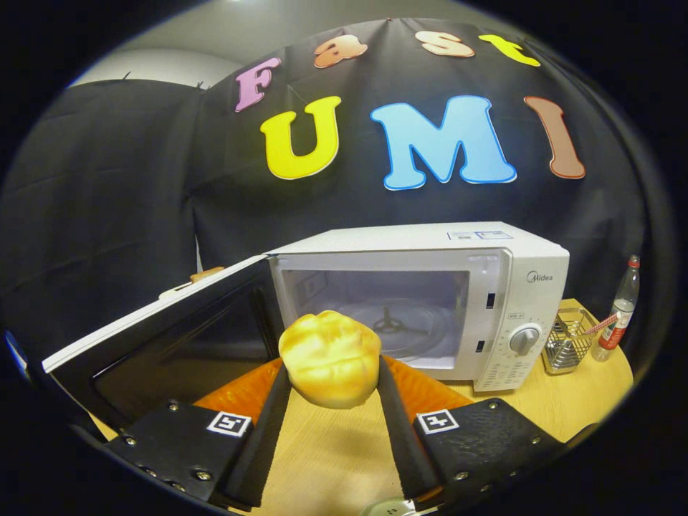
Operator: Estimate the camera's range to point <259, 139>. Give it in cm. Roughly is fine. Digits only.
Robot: 70
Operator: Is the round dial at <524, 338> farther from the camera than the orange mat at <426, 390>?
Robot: yes
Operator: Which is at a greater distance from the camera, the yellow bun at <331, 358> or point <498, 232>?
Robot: point <498, 232>
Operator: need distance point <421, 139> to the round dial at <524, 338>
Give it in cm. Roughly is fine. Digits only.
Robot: 54
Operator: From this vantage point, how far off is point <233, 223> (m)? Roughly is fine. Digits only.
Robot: 0.81
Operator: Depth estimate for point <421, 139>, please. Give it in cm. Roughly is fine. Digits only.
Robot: 50
